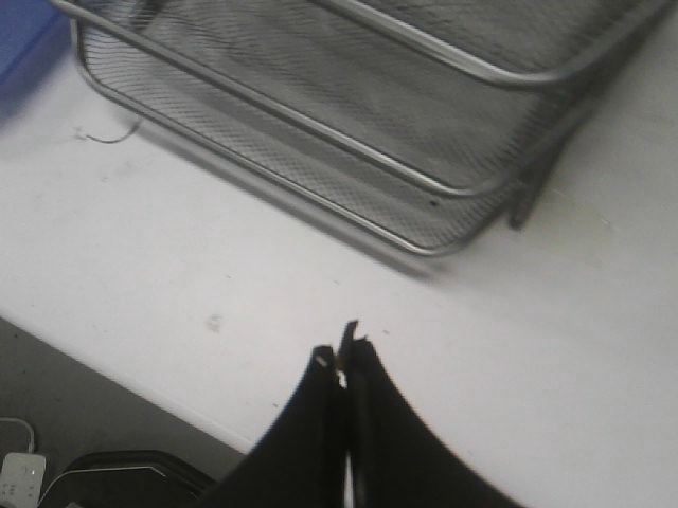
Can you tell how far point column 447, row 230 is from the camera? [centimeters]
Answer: 26.8 cm
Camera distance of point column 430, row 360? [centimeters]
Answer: 29.0 cm
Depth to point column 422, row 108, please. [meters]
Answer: 0.330 m
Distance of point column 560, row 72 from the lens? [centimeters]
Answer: 19.5 cm
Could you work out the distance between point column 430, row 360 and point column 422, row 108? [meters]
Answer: 0.155 m
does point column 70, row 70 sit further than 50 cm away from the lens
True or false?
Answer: false
